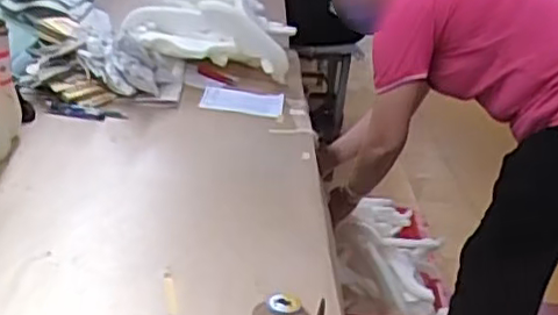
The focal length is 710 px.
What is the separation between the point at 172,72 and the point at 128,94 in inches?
4.74

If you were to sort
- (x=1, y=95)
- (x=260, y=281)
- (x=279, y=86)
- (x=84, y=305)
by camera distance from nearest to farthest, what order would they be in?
1. (x=84, y=305)
2. (x=260, y=281)
3. (x=1, y=95)
4. (x=279, y=86)

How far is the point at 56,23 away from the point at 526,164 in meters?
0.92

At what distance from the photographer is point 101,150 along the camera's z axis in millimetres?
1017

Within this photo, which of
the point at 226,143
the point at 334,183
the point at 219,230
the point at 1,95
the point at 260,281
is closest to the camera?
the point at 260,281

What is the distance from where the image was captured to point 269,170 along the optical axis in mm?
1014

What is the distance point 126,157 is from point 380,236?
893mm

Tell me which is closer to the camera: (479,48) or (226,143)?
(226,143)

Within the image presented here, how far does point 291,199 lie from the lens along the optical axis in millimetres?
952

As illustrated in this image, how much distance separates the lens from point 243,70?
1394 mm

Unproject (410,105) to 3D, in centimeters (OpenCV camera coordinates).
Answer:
(25.0, -9.9, 142.1)

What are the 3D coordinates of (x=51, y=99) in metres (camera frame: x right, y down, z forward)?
(-0.374, -0.097, 1.148)

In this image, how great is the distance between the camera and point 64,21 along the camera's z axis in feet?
4.63

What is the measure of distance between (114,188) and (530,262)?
893 millimetres

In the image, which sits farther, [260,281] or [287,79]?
[287,79]

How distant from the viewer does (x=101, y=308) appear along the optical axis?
0.69m

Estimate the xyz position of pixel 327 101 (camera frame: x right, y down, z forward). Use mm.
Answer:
(178, -210, 2758)

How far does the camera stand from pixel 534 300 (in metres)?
1.57

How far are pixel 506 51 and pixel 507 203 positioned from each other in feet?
0.87

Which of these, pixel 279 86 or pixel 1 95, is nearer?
pixel 1 95

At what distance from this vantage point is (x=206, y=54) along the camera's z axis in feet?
4.30

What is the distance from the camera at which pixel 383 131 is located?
4.739ft

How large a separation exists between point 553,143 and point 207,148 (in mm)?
589
